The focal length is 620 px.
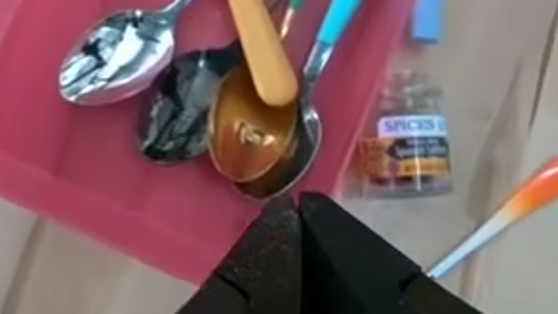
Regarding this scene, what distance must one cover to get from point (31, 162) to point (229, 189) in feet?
0.326

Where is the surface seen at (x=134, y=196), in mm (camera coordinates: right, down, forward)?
(-72, 20, 304)

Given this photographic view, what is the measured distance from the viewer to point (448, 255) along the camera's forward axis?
318mm

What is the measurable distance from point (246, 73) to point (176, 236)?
0.287 feet

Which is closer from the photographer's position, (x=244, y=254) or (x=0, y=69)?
(x=244, y=254)

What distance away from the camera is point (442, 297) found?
71 mm

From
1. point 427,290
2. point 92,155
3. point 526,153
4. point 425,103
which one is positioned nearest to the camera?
point 427,290

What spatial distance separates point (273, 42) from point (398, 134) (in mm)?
73

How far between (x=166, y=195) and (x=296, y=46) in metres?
0.100

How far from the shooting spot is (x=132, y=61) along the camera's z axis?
28.8 cm

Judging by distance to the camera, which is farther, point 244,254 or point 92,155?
point 92,155

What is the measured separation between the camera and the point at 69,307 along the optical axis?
299 mm

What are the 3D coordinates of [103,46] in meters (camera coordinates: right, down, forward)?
(-0.084, -0.053, 0.287)

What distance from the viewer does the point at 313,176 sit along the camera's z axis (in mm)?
296

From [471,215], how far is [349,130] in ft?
0.272

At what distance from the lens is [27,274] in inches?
11.75

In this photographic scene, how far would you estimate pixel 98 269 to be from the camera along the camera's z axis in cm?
30.2

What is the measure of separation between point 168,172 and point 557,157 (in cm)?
19.9

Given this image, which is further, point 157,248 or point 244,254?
point 157,248

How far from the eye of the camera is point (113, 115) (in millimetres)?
306

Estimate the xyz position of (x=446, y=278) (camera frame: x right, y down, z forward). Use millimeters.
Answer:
(83, 60, 319)

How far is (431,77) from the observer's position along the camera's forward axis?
0.324m

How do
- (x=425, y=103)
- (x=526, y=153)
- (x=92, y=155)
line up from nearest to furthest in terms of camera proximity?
(x=425, y=103)
(x=92, y=155)
(x=526, y=153)
